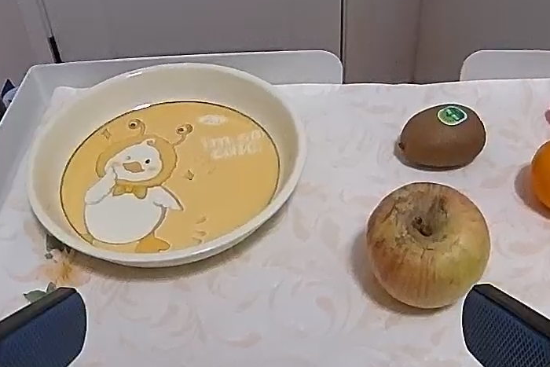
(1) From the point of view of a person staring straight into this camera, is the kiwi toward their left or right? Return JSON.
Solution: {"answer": "left"}
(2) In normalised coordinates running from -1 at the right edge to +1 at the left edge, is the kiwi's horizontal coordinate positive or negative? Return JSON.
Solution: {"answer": "negative"}
